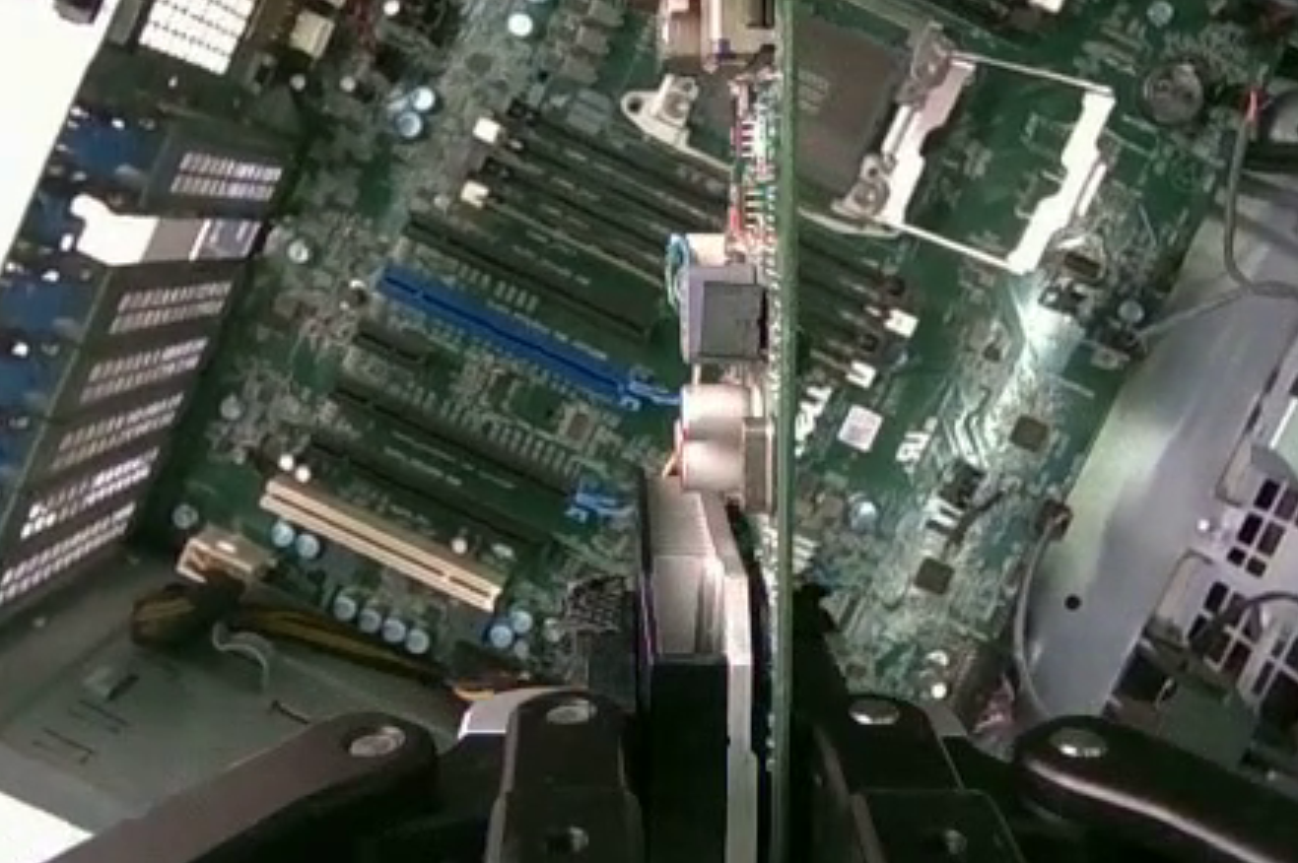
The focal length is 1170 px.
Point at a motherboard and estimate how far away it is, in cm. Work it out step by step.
Location: (442, 394)
Endpoints: (287, 88), (1093, 436)
Size in pixels = sqrt((1093 - 287)^2 + (436 - 88)^2) = 878 px
True size: about 29.6 cm
Depth = focal length * true size / size in pixels = 1170 * 29.6 / 878 = 39.4 cm
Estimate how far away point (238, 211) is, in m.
0.357
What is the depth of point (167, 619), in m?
0.332
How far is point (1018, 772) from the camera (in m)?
0.102
